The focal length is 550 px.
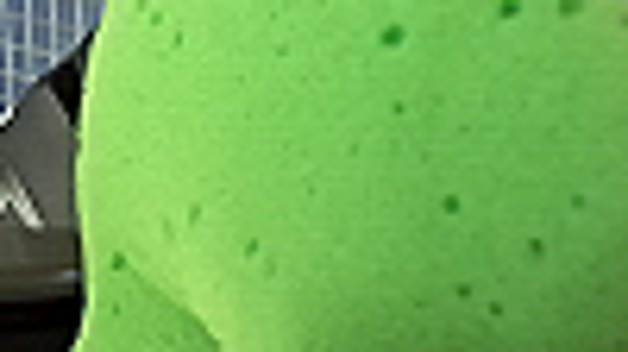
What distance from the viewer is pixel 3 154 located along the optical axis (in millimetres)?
590

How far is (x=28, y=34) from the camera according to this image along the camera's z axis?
848mm

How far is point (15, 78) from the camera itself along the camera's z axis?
88.9cm

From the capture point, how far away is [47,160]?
22.35 inches

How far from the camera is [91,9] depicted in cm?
79.4

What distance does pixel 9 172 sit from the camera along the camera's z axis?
59.6 centimetres
